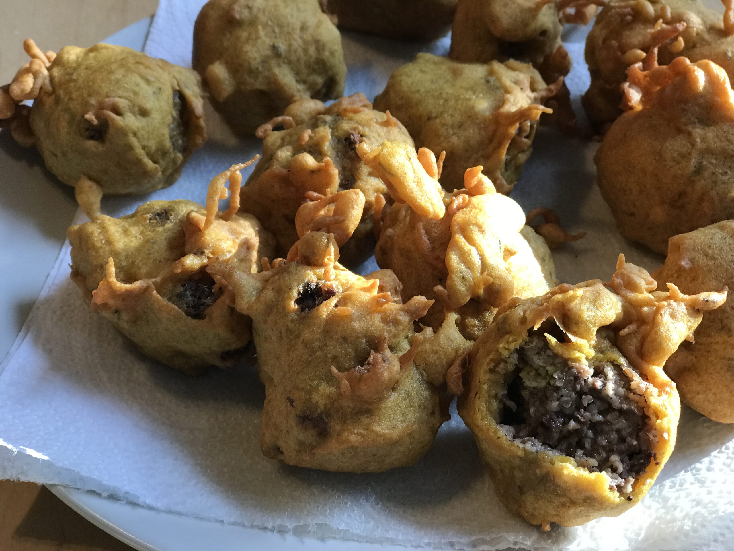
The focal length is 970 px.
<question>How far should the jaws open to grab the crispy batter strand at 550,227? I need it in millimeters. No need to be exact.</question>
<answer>That'd be about 7 mm.</answer>
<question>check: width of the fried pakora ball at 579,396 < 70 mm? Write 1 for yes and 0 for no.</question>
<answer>1</answer>
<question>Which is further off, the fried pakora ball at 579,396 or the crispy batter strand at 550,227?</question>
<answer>Farther: the crispy batter strand</answer>
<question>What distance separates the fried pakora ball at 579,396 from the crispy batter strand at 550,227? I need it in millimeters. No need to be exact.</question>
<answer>approx 76 mm</answer>
